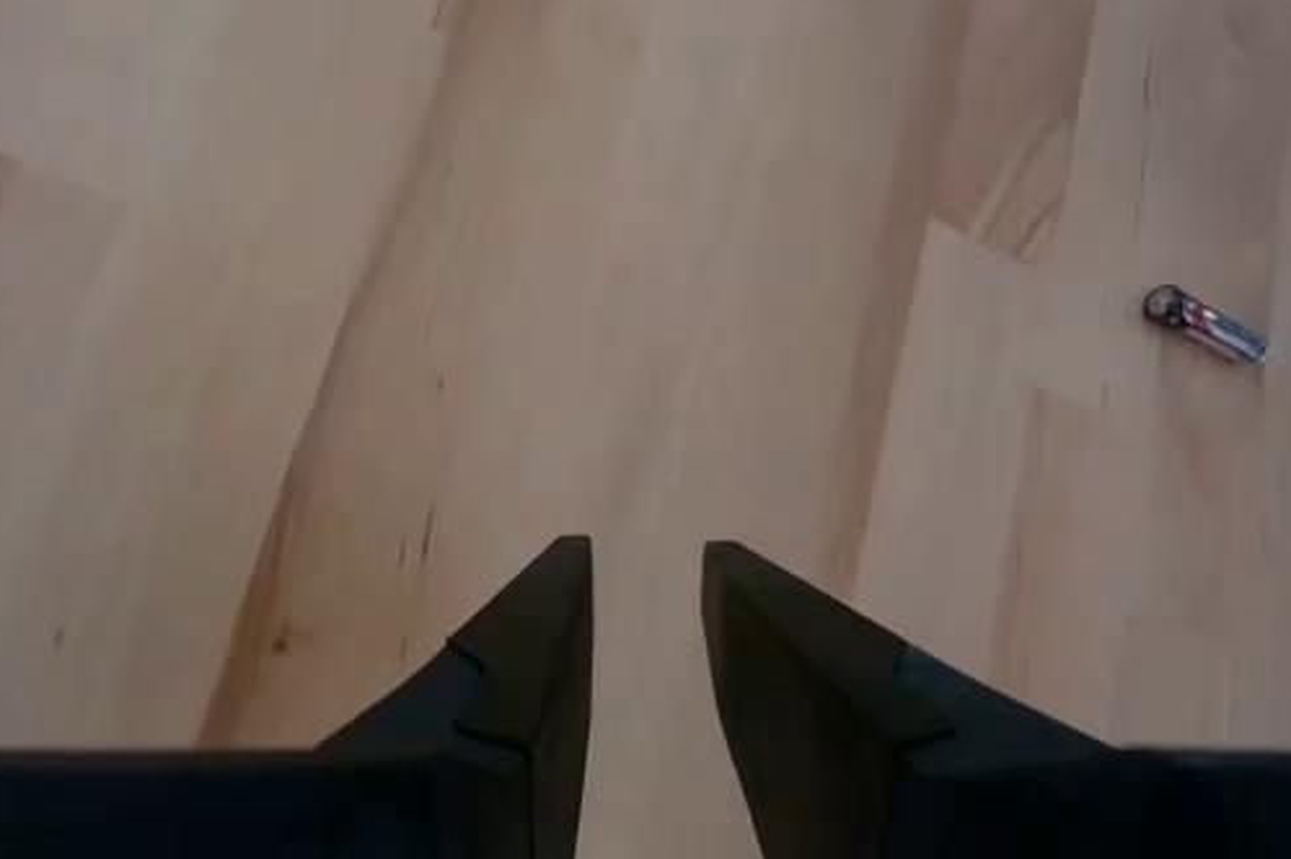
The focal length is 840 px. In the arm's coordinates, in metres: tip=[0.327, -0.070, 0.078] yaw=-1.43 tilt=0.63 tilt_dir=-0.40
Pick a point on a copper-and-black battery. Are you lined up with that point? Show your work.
Copper-and-black battery: pixel (1173, 311)
Going straight down, the gripper lands at: (487, 577)
Offset right in the picture ≈ 0.214 m
Offset up in the picture ≈ 0.080 m
Picture right, in the arm's axes = (cos(yaw), sin(yaw)) = (cos(-1.43), sin(-1.43)) = (0.140, -0.990)
Picture up, in the arm's axes = (-sin(yaw), cos(yaw)) = (0.990, 0.140)
Move = offset right × picture right + offset up × picture up = 0.214 × (0.140, -0.990) + 0.080 × (0.990, 0.140) = (0.109, -0.201) m
New position = tip + move = (0.327, -0.070) + (0.109, -0.201) = (0.436, -0.271) m
Distance to move = √(0.109² + (-0.201)²) = 0.229 m
Lined up (within 0.02 m)? 0.229 ≥ 0.02, so no
